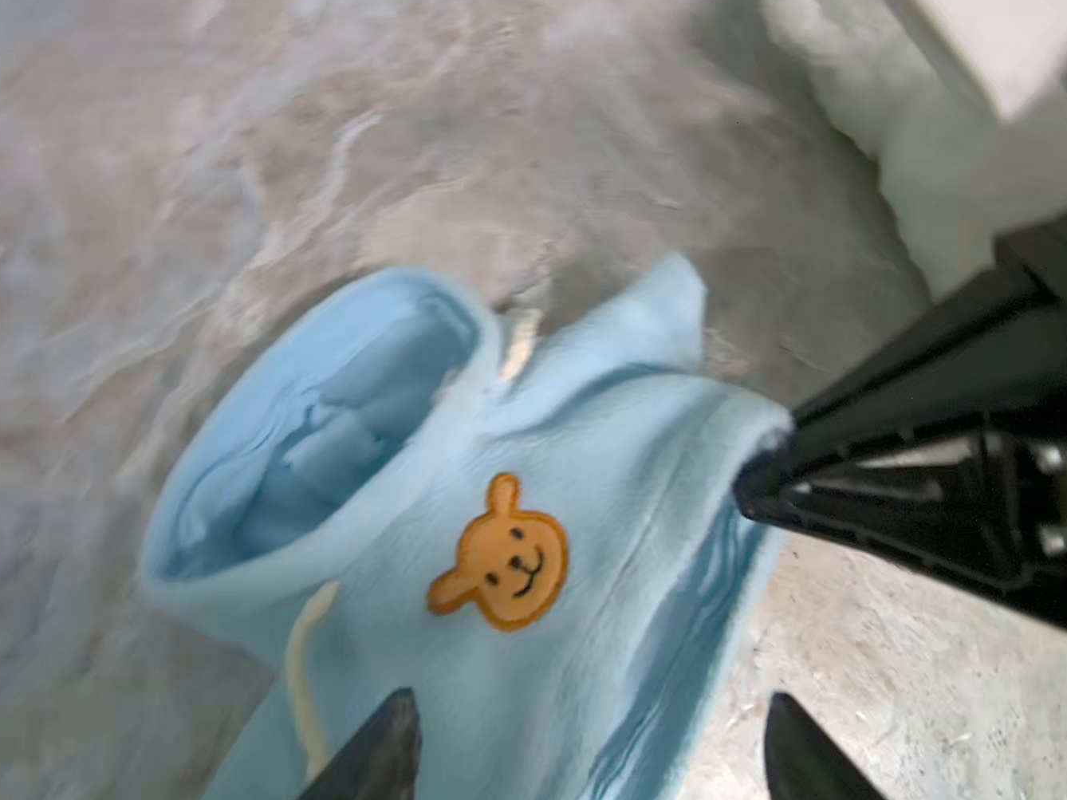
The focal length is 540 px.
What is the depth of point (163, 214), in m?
0.205
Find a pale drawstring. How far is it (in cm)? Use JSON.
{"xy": [305, 723], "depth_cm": 12.4}
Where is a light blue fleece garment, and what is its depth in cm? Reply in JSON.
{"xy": [332, 477], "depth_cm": 16.8}
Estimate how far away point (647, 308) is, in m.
0.166
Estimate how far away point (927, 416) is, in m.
0.110
